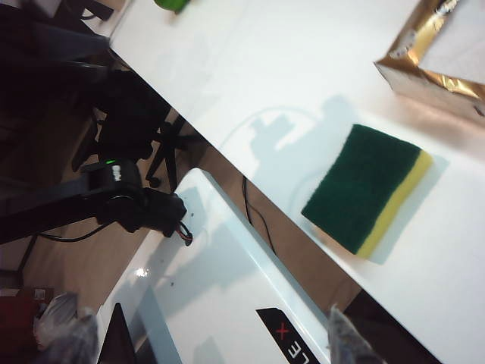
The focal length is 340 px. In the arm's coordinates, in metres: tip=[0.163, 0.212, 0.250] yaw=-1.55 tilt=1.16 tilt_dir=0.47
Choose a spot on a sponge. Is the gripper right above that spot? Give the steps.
Sponge: at (377, 168)
Spot straight below the gripper: (464, 333)
Gap right in the picture ≈ -0.031 m
Gap up in the picture ≈ 0.129 m
Picture right, in the arm's axes = (cos(yaw), sin(yaw)) = (cos(-1.55), sin(-1.55)) = (0.021, -1.000)
Picture up, in the arm's axes = (-sin(yaw), cos(yaw)) = (1.000, 0.021)
Move = gap right × picture right + gap up × picture up = -0.031 × (0.021, -1.000) + 0.129 × (1.000, 0.021) = (0.128, 0.034) m
Target = tip + move = (0.163, 0.212) + (0.128, 0.034) = (0.291, 0.246) m
Distance to move = √(0.128² + 0.034²) = 0.132 m
Lined up (within 0.02 m)? 0.132 ≥ 0.02, so no
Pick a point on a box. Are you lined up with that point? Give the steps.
Box: at (457, 95)
Spot straight below the gripper: (464, 333)
Gap right in the picture ≈ 0.041 m (as if seen from straight overhead; perspective puts the point's pixel left of the landing spot)
Gap up in the picture ≈ 0.154 m
Picture right, in the arm's axes = (cos(yaw), sin(yaw)) = (cos(-1.55), sin(-1.55)) = (0.021, -1.000)
Picture up, in the arm's axes = (-sin(yaw), cos(yaw)) = (1.000, 0.021)
Move = gap right × picture right + gap up × picture up = 0.041 × (0.021, -1.000) + 0.154 × (1.000, 0.021) = (0.155, -0.038) m
Target = tip + move = (0.163, 0.212) + (0.155, -0.038) = (0.318, 0.174) m
Distance to move = √(0.155² + (-0.038)²) = 0.160 m
Lined up (within 0.02 m)? 0.160 ≥ 0.02, so no
